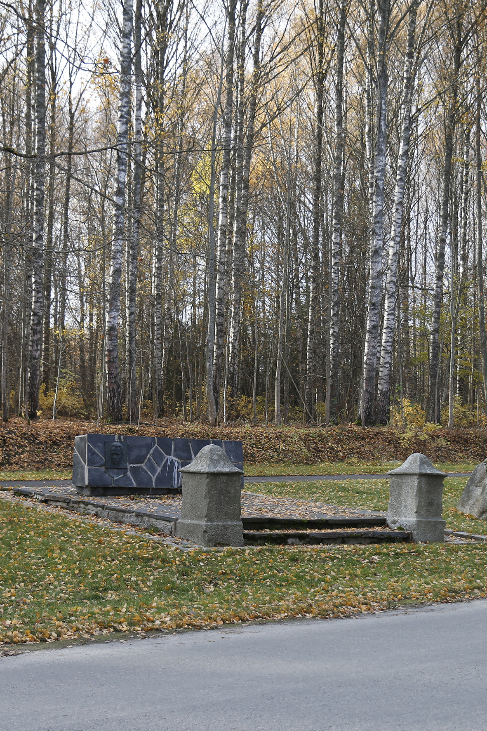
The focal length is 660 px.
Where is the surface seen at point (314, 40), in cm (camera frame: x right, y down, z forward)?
(284, -1292, 2644)

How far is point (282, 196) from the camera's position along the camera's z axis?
27.9m

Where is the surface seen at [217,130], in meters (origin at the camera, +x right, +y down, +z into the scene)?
(-1.19, -10.91, 30.92)

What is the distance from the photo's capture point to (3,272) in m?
23.3

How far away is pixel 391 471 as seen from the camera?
10.8 m

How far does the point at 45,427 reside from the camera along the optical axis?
63.4 feet

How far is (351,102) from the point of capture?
31.8 metres

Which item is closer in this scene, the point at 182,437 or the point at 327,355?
the point at 182,437

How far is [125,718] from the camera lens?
3590 millimetres

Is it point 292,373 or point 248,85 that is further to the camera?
point 292,373

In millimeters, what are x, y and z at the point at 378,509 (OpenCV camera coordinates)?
(2607, 2778, 12805)

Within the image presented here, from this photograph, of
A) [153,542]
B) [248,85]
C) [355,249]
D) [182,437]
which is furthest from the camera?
[355,249]

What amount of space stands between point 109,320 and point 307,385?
415 inches

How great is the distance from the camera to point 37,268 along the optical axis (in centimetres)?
1120

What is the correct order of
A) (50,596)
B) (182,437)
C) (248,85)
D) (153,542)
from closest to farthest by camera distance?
1. (50,596)
2. (153,542)
3. (182,437)
4. (248,85)

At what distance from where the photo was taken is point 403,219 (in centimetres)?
3531

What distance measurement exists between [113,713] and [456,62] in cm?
2840

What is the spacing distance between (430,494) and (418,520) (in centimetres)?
44

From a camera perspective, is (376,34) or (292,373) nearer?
(376,34)

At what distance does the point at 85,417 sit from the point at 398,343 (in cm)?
1492

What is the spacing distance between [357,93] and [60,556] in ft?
94.9

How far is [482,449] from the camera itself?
2492cm

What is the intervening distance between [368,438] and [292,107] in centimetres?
1335
